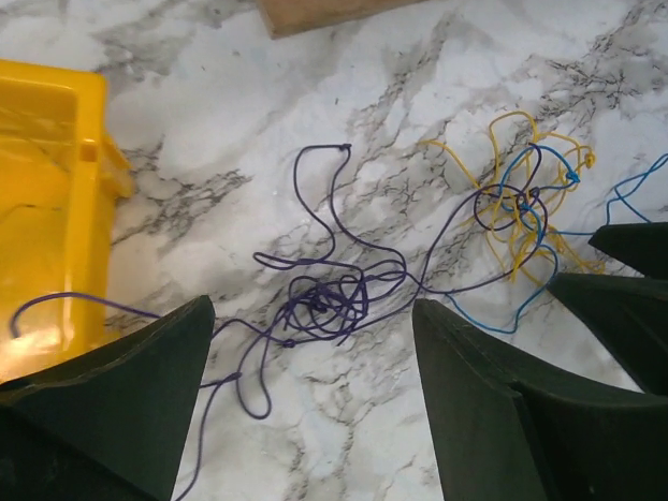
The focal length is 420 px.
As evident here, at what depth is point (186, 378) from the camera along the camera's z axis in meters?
0.119

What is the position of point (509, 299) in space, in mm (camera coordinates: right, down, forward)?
(130, 37, 310)

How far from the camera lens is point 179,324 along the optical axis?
114mm

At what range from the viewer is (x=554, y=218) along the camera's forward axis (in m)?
0.326

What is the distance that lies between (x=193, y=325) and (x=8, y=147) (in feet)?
0.624

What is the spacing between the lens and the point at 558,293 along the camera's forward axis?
0.234 m

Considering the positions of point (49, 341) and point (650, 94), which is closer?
point (49, 341)

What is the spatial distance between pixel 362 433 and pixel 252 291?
119mm

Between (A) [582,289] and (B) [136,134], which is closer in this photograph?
(A) [582,289]

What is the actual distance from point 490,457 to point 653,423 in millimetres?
43

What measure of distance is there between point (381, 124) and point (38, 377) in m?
0.259

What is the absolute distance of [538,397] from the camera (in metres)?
0.065

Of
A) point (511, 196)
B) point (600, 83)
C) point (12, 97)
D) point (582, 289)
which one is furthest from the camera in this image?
point (600, 83)

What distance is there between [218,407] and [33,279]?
12.6 centimetres

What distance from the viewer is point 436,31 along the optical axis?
0.311 metres

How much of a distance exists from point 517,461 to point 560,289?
18.9 cm

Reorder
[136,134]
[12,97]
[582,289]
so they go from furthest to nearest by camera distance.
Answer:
[136,134]
[582,289]
[12,97]

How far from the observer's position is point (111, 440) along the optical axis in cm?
7.9

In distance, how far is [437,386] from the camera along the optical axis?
12.0 centimetres

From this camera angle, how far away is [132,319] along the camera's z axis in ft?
0.801

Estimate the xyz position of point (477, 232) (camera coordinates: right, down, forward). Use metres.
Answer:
(0.105, -0.013, 0.308)

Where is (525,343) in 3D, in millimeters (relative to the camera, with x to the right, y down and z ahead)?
(143, 70, 311)

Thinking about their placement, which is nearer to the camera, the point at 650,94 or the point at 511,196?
the point at 511,196
